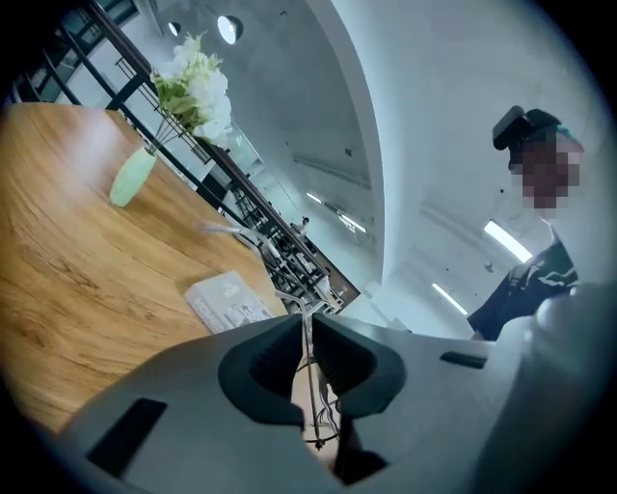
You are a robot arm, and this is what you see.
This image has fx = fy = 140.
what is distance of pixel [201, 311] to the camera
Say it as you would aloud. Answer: Twenty-one centimetres
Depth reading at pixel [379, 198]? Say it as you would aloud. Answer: One hundred seventy-one centimetres
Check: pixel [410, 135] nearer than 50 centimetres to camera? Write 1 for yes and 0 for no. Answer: 0
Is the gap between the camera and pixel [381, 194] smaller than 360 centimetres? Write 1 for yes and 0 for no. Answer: 1
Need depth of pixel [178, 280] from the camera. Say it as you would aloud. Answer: Twenty-two centimetres
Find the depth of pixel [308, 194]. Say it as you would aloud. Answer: Five hundred twenty centimetres
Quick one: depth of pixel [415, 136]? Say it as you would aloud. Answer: One hundred twenty-six centimetres
